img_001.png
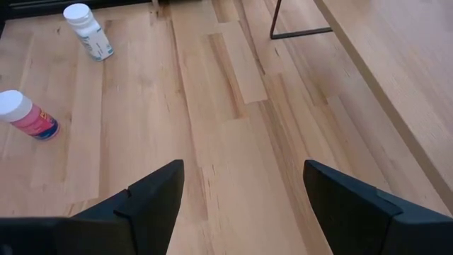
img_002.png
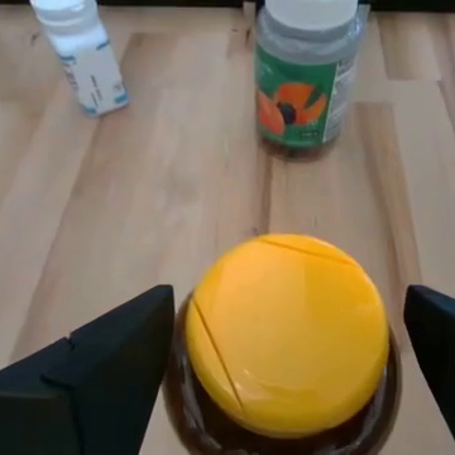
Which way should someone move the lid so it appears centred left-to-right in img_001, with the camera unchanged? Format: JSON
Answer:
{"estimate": "right"}
